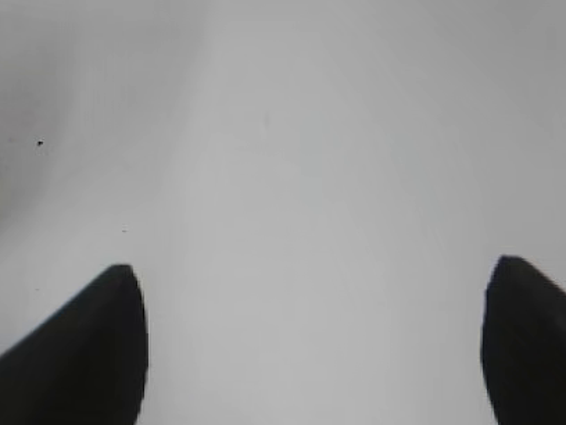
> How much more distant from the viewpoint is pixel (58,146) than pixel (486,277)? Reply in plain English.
The distance from the camera to pixel (58,146) exceeds that to pixel (486,277) by 67mm.
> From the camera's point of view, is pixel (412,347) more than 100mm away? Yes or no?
yes
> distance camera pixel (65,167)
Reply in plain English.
The camera sees pixel (65,167) at a depth of 423mm.
